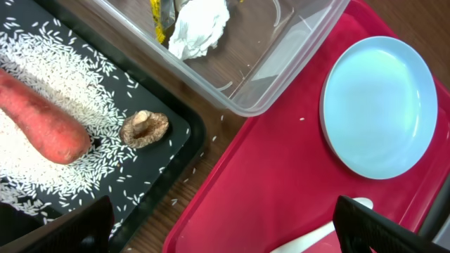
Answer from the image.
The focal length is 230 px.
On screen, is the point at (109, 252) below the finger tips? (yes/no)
Yes.

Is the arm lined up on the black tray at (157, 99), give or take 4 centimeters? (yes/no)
No.

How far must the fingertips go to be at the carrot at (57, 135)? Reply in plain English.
Approximately 16.7 centimeters.

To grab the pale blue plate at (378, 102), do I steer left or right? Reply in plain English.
It's right for the pale blue plate.

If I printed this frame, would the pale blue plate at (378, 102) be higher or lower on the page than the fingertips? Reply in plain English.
The pale blue plate at (378, 102) is higher in the frame.

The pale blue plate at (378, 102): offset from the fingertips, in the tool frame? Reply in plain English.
It's 21.3 centimeters right, 3.6 centimeters down and 22.7 centimeters forward in the gripper's frame.

